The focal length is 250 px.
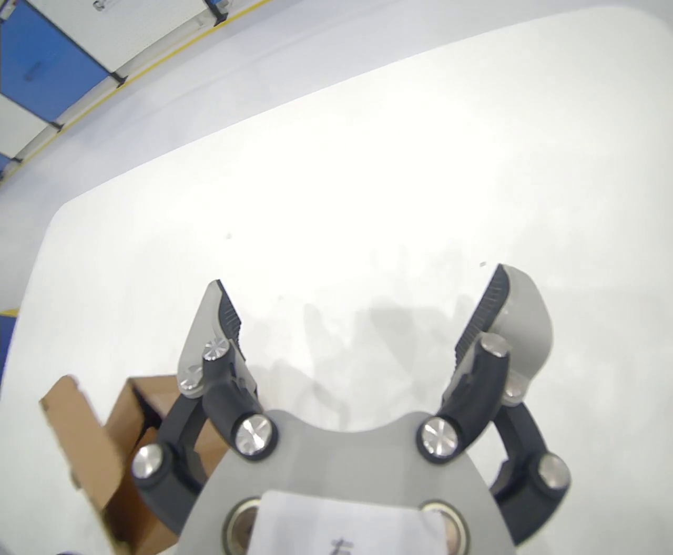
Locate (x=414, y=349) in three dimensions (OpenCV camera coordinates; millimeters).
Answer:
(50, 59, 183)

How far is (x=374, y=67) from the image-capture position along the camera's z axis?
1282 millimetres

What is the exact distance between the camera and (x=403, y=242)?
8.35 inches

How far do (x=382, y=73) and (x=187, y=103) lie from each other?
2310mm

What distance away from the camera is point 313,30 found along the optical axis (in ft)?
5.27

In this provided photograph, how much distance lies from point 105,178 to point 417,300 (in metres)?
2.84

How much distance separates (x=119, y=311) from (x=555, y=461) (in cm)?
42.4

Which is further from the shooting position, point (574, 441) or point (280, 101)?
point (280, 101)

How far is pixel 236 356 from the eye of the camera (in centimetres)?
8.5

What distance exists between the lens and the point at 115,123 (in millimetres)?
2320

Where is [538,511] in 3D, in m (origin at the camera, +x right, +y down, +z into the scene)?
(0.046, 0.058, 0.056)

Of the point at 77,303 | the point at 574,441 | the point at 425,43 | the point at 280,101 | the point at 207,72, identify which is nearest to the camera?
the point at 574,441

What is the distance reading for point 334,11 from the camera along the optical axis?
1.60 metres

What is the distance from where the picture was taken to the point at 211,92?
1.80m

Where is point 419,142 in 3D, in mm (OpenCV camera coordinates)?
(71, -120, 240)

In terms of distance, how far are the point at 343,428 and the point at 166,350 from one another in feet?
0.68

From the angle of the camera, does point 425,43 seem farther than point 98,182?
No

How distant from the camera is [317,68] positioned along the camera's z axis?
1.45 meters

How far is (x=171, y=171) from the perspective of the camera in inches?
14.57

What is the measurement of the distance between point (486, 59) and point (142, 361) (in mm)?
485

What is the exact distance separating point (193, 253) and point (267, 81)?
5.863ft

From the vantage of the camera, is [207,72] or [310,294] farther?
[207,72]

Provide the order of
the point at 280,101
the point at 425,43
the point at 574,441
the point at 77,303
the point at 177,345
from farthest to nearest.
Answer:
1. the point at 280,101
2. the point at 425,43
3. the point at 77,303
4. the point at 177,345
5. the point at 574,441
